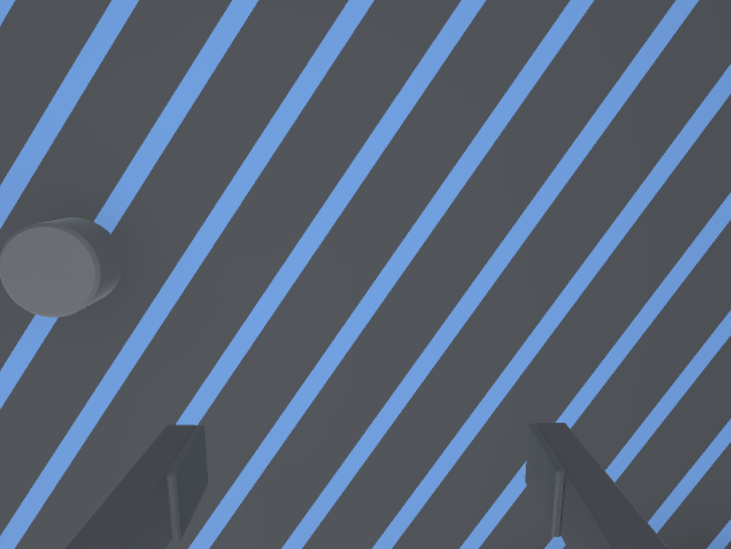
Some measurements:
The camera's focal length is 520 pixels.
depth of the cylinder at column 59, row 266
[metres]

Roughly 0.173 metres.

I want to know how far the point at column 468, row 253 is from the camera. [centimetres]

That's 20.1 centimetres.

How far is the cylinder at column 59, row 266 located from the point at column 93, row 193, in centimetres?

roughly 3.1 centimetres

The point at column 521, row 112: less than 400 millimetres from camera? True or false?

true

